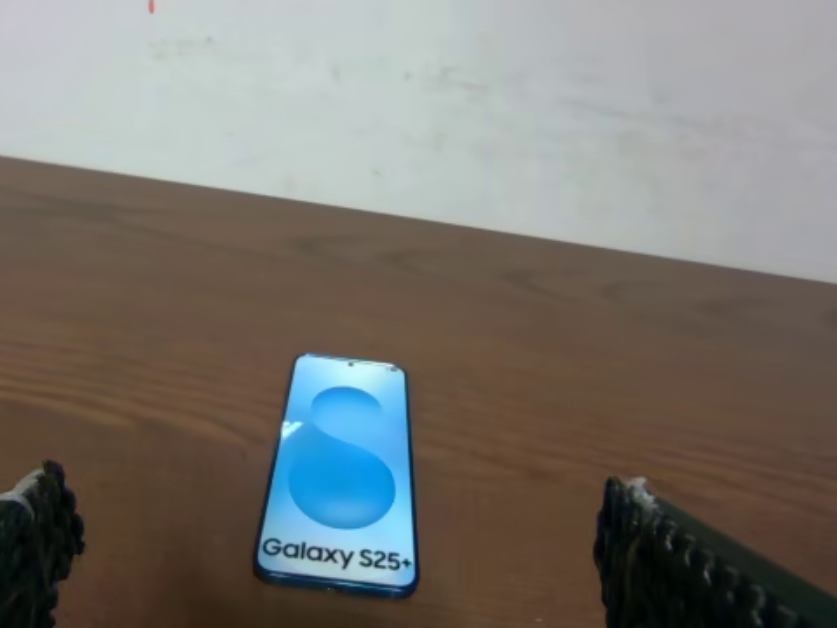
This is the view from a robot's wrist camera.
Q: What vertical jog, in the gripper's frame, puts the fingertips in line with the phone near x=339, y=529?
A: 13.6 centimetres down
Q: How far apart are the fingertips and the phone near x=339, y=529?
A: 18.5 centimetres
